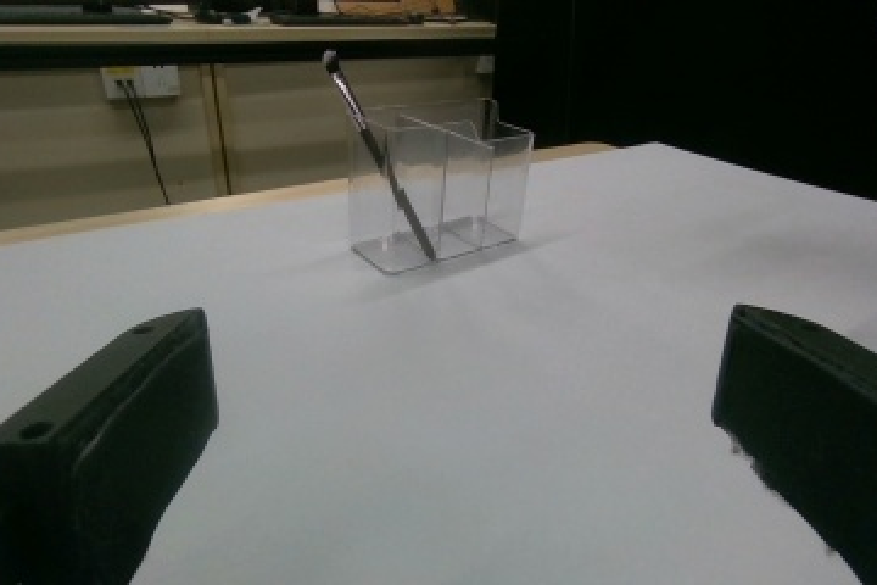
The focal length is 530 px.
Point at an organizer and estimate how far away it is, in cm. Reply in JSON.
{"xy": [456, 152], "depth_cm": 34.8}
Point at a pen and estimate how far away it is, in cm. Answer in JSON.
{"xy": [330, 59], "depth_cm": 34.1}
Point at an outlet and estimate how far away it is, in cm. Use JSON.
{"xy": [154, 79], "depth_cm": 127.7}
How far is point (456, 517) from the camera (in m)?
0.200
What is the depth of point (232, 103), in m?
1.439
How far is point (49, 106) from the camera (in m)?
1.197
